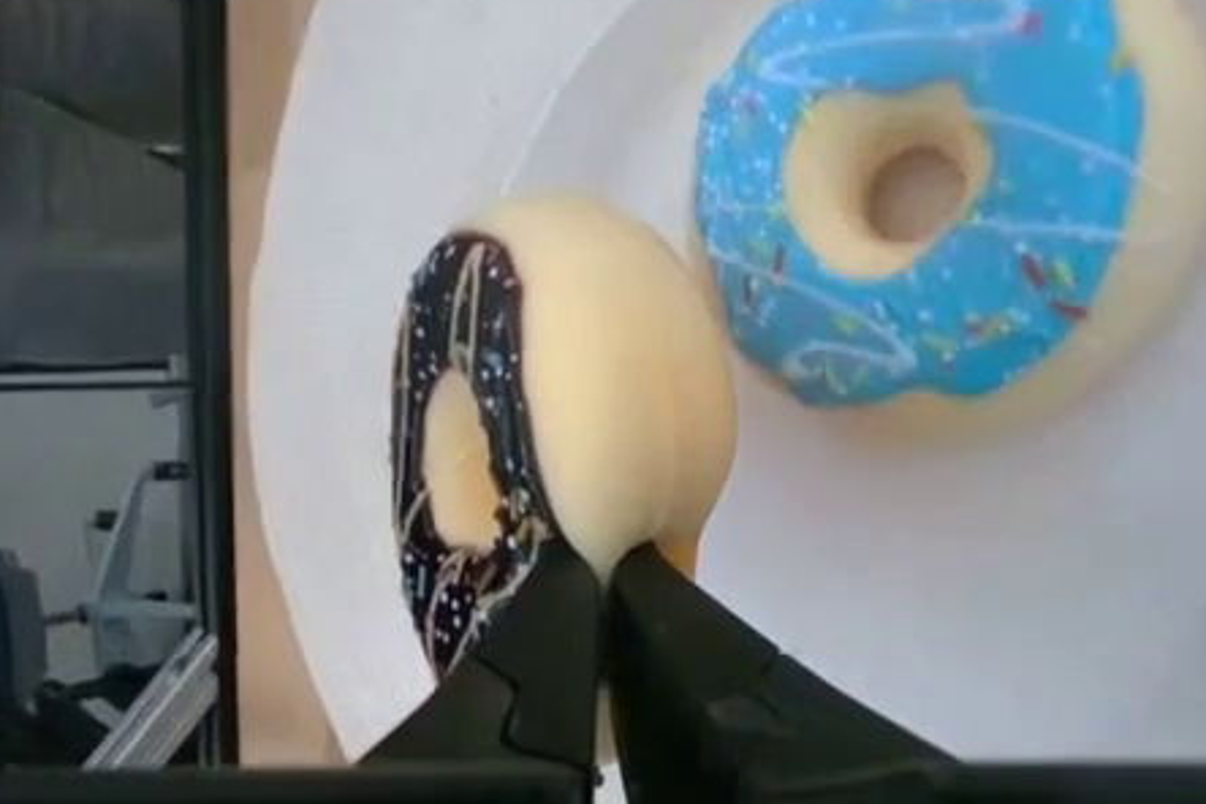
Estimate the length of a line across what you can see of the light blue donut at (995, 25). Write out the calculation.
Physical size ≈ 6.5 cm
Opposite edges: (699, 181), (1142, 181)
Size in the image = 1142 - 699 = 443 px
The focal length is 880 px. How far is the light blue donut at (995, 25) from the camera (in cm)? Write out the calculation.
Distance = focal length · physical size / size in the image = 880 · 6.5 / 443 = 12.9 cm
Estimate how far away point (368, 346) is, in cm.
27.1
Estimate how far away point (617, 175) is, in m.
0.200
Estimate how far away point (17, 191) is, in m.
0.618
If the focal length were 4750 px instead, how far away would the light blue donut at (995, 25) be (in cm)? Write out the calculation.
Distance = focal length · physical size / size in the image = 4750 · 6.5 / 443 = 69.7 cm
